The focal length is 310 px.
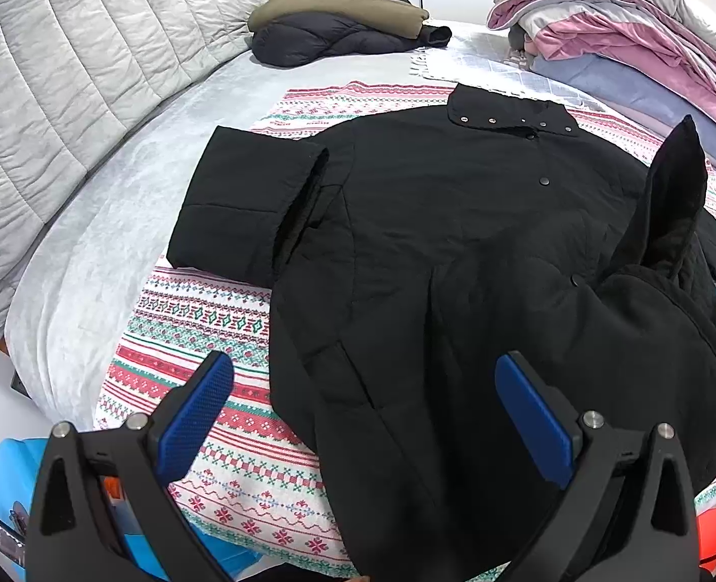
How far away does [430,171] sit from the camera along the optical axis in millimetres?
330

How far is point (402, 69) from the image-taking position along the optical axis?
1.805 feet

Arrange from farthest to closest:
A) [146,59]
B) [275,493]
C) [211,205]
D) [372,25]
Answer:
[372,25], [146,59], [211,205], [275,493]

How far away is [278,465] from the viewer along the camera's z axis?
0.228 m

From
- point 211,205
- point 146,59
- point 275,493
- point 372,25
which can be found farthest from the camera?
point 372,25

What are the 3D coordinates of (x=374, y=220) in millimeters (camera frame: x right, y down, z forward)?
(16, -70, 304)

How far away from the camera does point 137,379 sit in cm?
27.4

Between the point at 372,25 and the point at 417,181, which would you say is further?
the point at 372,25

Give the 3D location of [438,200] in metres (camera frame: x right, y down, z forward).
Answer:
(0.085, -0.095, 0.311)

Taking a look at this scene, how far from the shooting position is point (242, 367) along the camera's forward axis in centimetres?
27.6

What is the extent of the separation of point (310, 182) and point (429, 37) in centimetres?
73.0

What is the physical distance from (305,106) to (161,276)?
373 millimetres

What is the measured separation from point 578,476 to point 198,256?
33.7 cm

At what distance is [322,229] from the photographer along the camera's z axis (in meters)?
0.309

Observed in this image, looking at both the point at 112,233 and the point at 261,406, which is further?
the point at 112,233

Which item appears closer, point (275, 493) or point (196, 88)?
point (275, 493)

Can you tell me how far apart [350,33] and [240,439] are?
934 mm

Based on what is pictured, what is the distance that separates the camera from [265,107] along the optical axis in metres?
0.495

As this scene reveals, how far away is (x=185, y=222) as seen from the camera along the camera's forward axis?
0.303 m

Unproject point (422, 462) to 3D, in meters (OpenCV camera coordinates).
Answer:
(0.046, 0.124, 0.196)

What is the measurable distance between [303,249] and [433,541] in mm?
281

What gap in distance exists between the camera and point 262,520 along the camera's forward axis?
0.202m

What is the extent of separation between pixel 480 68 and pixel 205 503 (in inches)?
34.68
